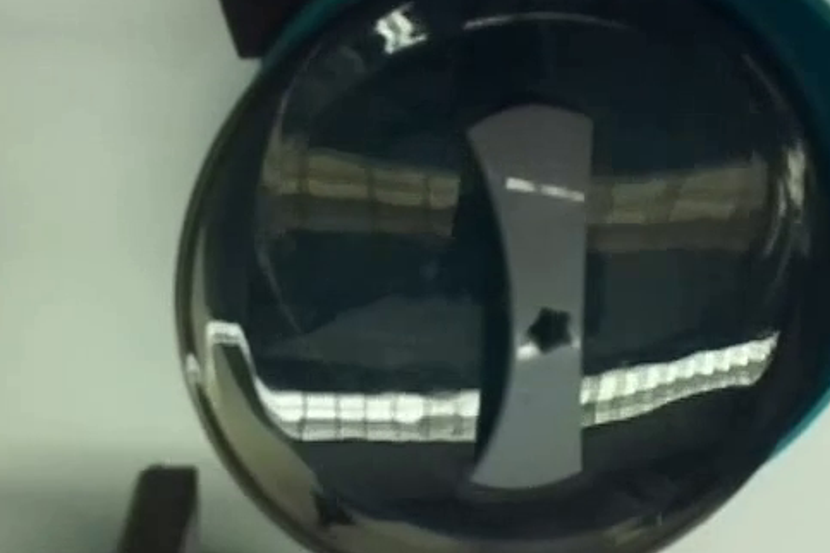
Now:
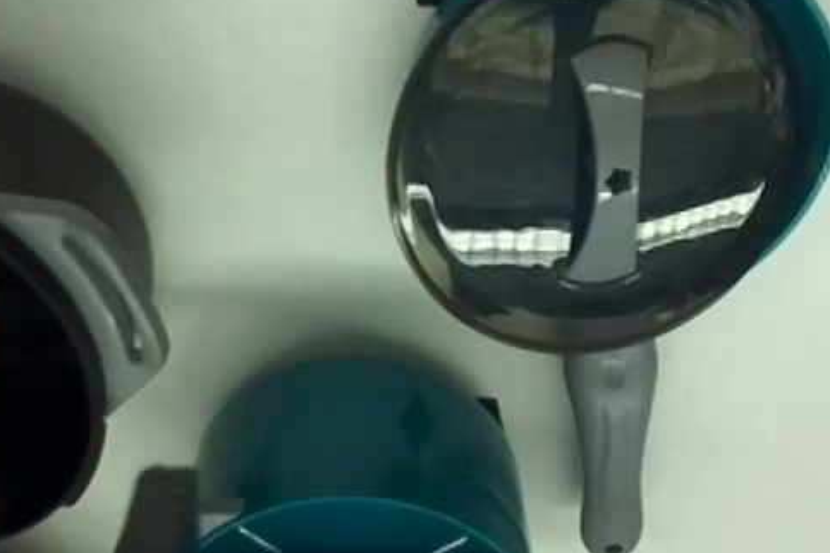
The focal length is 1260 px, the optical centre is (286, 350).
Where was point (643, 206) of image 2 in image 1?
[590, 366]
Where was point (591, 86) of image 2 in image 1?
[505, 180]
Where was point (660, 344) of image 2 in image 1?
out of view
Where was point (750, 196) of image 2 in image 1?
[758, 346]
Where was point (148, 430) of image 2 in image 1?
out of view
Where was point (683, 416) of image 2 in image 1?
out of view
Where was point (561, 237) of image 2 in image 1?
[465, 416]
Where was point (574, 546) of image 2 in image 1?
out of view
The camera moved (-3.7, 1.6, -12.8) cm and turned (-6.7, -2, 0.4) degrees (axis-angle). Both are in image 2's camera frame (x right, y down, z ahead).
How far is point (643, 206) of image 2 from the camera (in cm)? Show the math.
Same point in image 1: (590, 366)
Lens distortion: small
Without the rotation = (590, 366) rotated by (6.7, 2, -0.4) degrees = (638, 215)
Disparity in y = 215 - 206 = 9 px, too small to triangulate
Depth ≈ 33.9 cm
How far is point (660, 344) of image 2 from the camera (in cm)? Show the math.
Same point in image 1: out of view, so can't triangulate
Depth ≈ 40.0 cm
